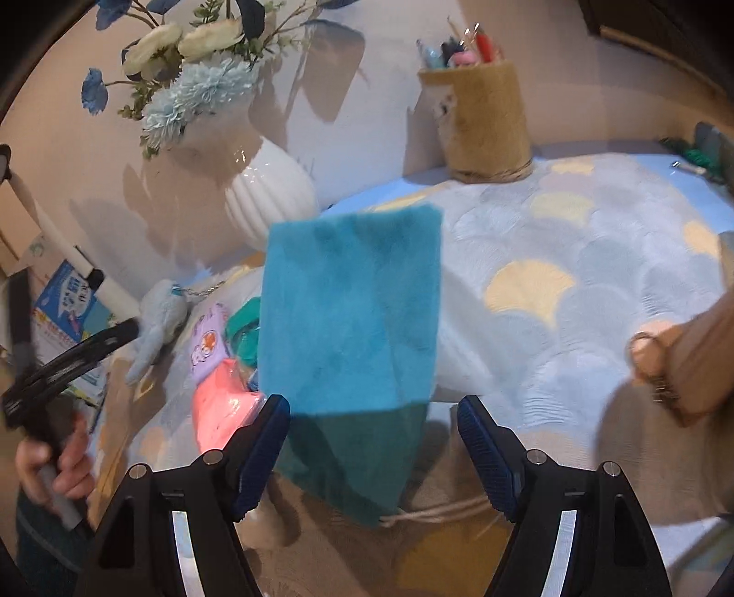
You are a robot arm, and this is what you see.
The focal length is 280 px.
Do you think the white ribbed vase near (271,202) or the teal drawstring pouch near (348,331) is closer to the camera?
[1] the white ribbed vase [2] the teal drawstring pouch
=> [2]
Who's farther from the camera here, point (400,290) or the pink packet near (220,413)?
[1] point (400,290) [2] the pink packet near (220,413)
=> [2]
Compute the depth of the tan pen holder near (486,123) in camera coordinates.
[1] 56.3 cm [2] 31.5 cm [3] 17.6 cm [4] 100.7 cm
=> [3]
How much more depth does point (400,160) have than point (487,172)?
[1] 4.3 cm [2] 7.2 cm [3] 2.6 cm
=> [2]
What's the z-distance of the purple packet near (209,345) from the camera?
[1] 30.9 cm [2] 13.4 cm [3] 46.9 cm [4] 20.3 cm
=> [4]
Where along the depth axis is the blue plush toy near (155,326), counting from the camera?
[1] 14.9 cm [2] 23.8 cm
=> [2]
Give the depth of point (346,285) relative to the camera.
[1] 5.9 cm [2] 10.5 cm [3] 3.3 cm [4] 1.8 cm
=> [2]
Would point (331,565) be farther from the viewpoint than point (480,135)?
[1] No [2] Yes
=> [1]
